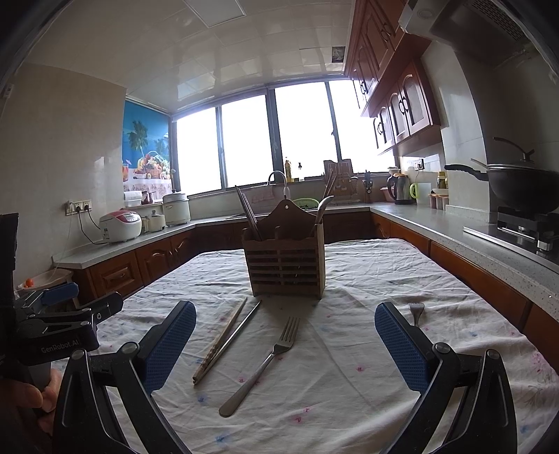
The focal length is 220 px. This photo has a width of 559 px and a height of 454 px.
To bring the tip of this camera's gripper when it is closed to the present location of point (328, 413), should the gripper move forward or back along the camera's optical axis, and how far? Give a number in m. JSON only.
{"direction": "forward", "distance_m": 0.019}

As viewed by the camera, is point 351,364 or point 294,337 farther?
point 294,337

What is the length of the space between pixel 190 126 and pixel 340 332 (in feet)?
9.430

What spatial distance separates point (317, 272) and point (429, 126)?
1051 millimetres

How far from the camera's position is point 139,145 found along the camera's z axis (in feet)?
5.753

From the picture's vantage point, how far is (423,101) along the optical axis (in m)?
0.773

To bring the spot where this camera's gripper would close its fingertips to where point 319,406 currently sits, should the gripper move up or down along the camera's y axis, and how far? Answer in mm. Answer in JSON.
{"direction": "down", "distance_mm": 123}

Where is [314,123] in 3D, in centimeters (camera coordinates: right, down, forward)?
(33.4, -127.2, 208.9)

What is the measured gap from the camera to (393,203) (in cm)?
157.5

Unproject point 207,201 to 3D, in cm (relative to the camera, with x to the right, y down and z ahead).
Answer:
(-85.6, -42.7, 229.0)

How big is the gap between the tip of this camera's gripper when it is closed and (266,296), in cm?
29.9

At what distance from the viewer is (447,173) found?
0.811 meters

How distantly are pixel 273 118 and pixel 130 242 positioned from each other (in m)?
1.911

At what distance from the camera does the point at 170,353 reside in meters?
0.074

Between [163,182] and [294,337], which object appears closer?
[294,337]

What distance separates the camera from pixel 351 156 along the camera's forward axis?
209.1cm

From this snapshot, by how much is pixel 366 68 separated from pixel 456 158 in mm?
1094

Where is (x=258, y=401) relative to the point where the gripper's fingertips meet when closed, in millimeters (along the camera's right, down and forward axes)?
(-27, 128, 43)

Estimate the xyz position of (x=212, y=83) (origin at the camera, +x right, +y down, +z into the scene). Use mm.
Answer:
(-783, -1708, 1796)

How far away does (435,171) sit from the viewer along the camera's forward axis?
124.8cm

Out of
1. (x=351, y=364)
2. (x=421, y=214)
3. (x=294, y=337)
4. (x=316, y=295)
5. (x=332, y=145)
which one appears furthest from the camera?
(x=332, y=145)

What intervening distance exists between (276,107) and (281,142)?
448mm

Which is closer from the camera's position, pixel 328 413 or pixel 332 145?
pixel 328 413

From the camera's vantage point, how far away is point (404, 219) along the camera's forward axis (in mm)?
806

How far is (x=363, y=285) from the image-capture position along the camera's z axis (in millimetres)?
404

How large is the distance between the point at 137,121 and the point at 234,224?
1.662 meters

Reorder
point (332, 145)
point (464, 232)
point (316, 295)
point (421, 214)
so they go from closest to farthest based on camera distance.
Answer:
point (316, 295), point (464, 232), point (421, 214), point (332, 145)
